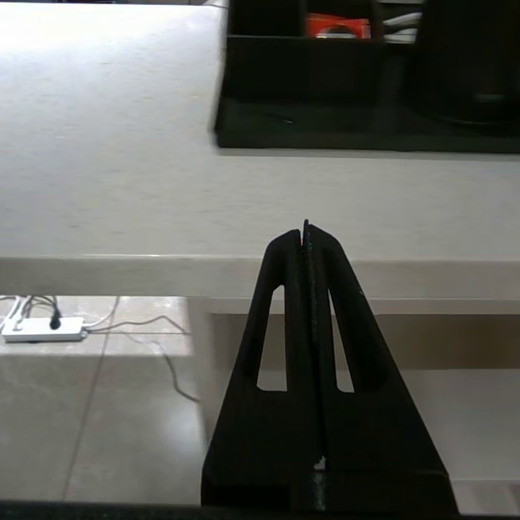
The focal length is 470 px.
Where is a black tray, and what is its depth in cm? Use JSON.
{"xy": [312, 94], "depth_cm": 48.2}
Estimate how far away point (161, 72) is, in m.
0.496
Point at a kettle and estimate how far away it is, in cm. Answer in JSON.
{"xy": [482, 49], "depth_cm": 40.8}
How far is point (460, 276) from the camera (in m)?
0.310
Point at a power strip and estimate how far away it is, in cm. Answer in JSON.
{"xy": [29, 331], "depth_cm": 127.9}
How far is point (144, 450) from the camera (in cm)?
107.3
